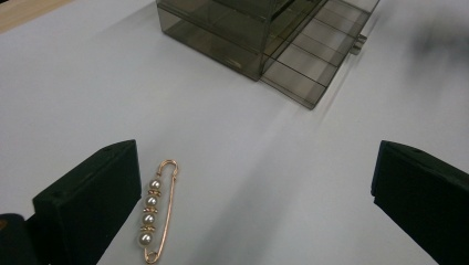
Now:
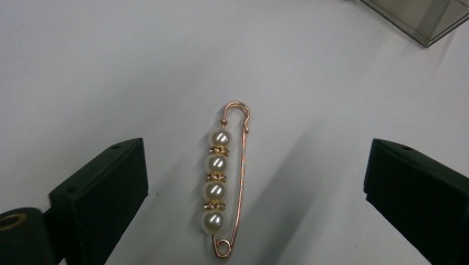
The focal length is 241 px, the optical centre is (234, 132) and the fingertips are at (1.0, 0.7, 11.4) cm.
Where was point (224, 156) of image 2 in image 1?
[156, 196]
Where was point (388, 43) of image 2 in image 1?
[284, 109]
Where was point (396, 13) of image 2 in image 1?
[290, 89]
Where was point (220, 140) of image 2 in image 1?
[154, 185]
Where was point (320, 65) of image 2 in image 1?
[232, 129]
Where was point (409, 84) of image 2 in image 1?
[298, 136]
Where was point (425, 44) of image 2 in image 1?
[310, 108]
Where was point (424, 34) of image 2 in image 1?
[310, 101]
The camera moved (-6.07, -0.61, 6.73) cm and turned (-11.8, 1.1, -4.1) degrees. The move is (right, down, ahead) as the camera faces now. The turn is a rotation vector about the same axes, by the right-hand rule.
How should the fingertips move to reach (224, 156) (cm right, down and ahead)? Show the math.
Same point in image 1: (156, 196)
Lens distortion: small
Without the rotation = (156, 196) rotated by (11.8, -1.1, 4.1) degrees = (151, 140)
Disparity in x = 151 - 224 = -73 px
Pixels from centre = 151 - 234 = -83 px
Depth = (focal length * move right - pixels from centre * move ahead) / disparity = (241 * (-6.07) - (-83) * 6.73) / (-73) = (-1462.87 - (-558.59)) / (-73) = -904.28 / (-73) = 12.4 cm
Right of the camera = (x - centre x) * depth / focal length = (224 - 234) * 12.4 / 241 = -0.5 cm
Down from the camera = (y - centre y) * depth / focal length = (156 - 132) * 12.4 / 241 = 1.2 cm
From the fingertips = (right, down, depth) - fingertips = (-0.5, 1.2, 12.4) - (1.0, 0.7, 11.4) = (-1.5, 0.5, 1.0) cm
Would the fingertips close on that exact spot? maybe
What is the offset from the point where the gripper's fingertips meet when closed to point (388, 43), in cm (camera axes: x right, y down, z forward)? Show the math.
Same point in image 1: (284, 109)
Lens distortion: small
Without the rotation = (284, 109) rotated by (11.8, -1.1, 4.1) degrees = (285, 61)
Disparity in x = 285 - 388 = -103 px
Pixels from centre = 285 - 234 = 51 px
Depth = (focal length * move right - pixels from centre * move ahead) / disparity = (241 * (-6.07) - 51 * 6.73) / (-103) = (-1462.87 - 343.23) / (-103) = -1806.1 / (-103) = 17.5 cm
Right of the camera ≈ 11.3 cm
Down from the camera ≈ -6.6 cm
From the fingertips = (right, down, depth) - fingertips = (11.3, -6.6, 17.5) - (1.0, 0.7, 11.4) = (10.3, -7.3, 6.1) cm
Would the fingertips close on that exact spot? no
